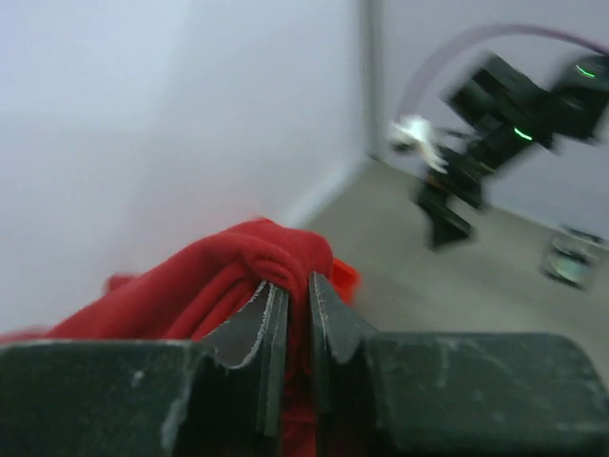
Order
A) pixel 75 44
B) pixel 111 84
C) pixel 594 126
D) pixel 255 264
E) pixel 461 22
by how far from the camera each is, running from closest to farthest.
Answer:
1. pixel 255 264
2. pixel 594 126
3. pixel 75 44
4. pixel 111 84
5. pixel 461 22

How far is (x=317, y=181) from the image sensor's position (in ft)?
3.19

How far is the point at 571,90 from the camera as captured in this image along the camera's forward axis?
1.118 ft

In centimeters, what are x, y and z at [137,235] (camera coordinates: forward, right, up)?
(64.4, -29.1, -0.9)

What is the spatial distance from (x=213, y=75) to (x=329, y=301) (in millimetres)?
603

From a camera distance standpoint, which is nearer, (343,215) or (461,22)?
(461,22)

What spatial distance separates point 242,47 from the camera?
0.63 meters

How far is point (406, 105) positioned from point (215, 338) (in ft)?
3.06

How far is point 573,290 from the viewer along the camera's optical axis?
681 mm

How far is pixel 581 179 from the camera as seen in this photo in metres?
0.74

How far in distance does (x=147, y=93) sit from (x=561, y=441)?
0.62 m

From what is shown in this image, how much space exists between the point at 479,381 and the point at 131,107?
607mm

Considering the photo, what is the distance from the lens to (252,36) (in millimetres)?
636

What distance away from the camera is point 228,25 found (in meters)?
0.59

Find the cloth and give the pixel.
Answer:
[220,277]

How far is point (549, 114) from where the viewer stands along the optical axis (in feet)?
1.21

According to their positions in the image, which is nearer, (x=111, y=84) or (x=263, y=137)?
(x=111, y=84)

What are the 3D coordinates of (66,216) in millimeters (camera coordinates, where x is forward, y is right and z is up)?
(539, -349, 20)
